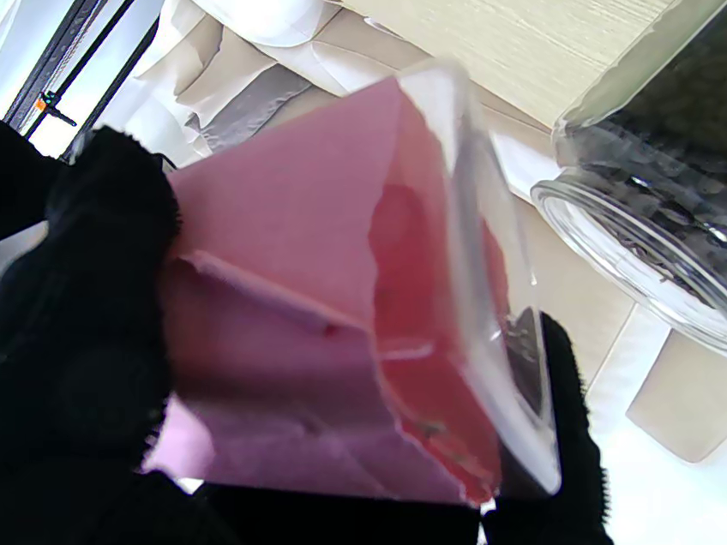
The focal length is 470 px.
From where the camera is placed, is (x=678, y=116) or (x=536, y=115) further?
(x=536, y=115)

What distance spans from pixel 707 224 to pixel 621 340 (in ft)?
1.186

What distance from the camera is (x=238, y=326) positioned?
7.0 centimetres

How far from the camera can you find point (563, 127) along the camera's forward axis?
0.195 meters

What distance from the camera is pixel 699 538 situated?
419 mm

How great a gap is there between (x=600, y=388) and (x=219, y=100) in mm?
764

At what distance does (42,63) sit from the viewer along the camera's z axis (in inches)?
86.05

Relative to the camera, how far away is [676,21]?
17.5 cm

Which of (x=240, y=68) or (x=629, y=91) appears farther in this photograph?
(x=240, y=68)

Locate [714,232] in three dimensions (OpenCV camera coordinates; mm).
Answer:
(102, -11, 152)

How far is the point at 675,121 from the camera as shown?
0.503 feet

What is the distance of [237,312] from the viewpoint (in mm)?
70

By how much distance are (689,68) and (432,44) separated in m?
0.522

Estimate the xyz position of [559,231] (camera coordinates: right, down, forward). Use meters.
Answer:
(0.085, -0.018, 0.221)

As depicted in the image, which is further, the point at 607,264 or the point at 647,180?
the point at 607,264

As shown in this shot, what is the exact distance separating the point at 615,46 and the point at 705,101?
286 mm

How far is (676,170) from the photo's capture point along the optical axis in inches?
6.00

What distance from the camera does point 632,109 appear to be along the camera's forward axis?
0.532ft

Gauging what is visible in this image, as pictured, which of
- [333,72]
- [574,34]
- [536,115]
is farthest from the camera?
[333,72]

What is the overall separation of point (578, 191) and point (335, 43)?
2.251 ft

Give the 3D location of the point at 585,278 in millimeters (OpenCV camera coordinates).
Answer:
(219, 6, 503)

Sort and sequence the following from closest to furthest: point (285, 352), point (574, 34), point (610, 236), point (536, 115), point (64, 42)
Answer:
point (285, 352) < point (610, 236) < point (574, 34) < point (536, 115) < point (64, 42)

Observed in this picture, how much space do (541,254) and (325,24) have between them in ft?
1.792
